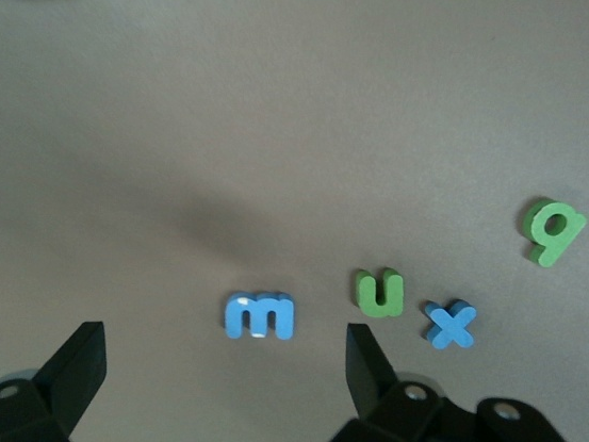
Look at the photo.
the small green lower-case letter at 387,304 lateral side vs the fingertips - right
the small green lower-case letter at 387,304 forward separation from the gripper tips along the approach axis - 5.5cm
